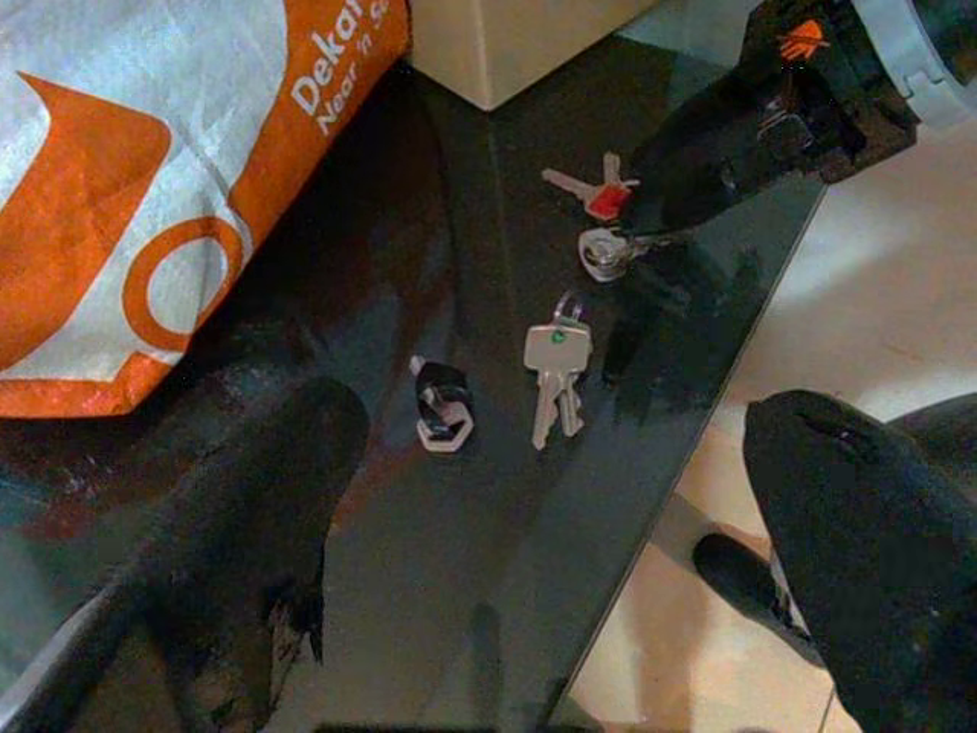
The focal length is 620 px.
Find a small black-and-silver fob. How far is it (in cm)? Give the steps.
Location: (440, 417)
Edge pixels: (438, 362), (449, 452)
Size in the image = √((449 - 438)² + (452 - 362)²) = 91 px
Actual size ≈ 3.9 cm
Depth = focal length · actual size / size in the image = 620 · 3.9 / 91 = 26.6 cm
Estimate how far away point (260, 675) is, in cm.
6.8
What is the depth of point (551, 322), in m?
0.275
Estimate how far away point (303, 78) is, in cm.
27.7
